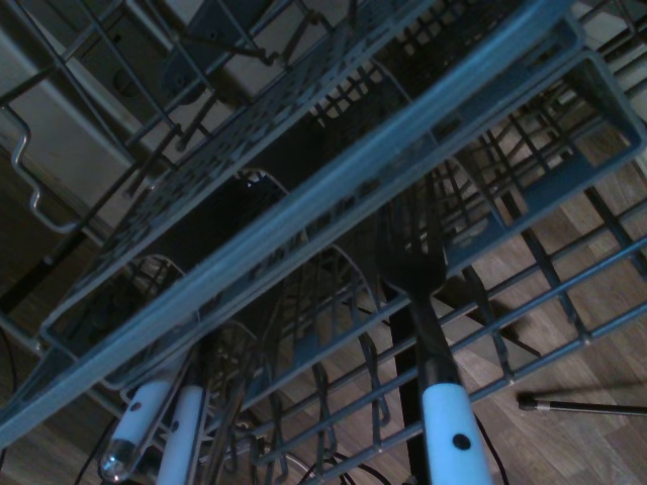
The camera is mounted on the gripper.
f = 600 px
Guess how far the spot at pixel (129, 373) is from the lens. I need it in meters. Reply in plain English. The spot at pixel (129, 373) appears at a camera distance of 0.272 m.
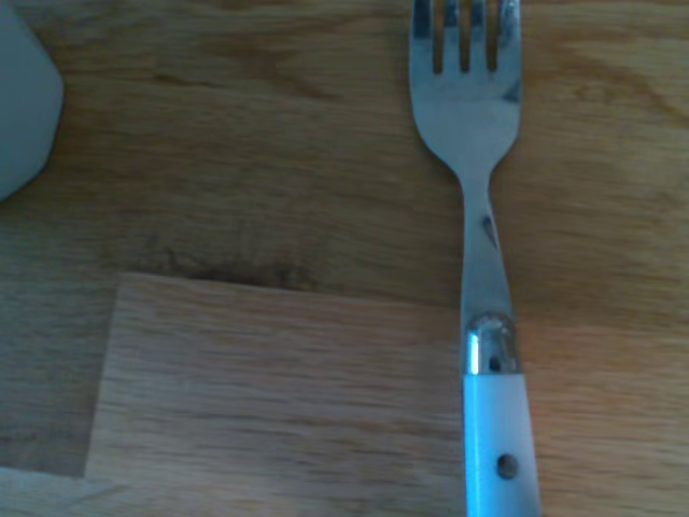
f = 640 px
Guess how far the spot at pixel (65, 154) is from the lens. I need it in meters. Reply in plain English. The spot at pixel (65, 154) appears at a camera distance of 0.190 m.
